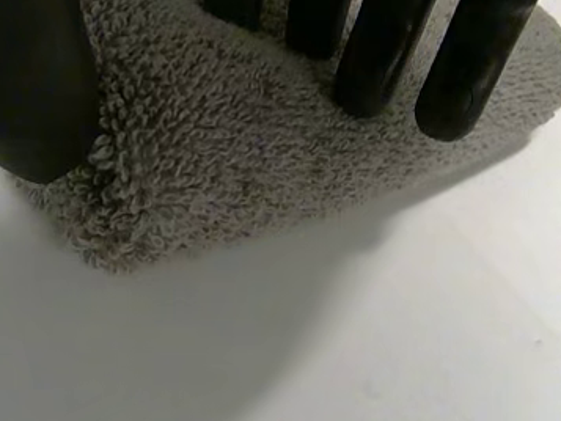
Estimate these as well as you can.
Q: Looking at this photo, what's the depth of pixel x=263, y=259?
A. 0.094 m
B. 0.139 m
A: B
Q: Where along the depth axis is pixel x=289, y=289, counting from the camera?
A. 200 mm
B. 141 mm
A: B
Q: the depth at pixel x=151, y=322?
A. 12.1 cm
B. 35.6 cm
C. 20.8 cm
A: A
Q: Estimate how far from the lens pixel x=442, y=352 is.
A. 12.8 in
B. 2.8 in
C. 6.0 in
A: C
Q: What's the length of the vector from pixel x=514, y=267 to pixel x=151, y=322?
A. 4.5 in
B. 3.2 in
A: A
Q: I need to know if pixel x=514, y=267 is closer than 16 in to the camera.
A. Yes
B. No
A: A
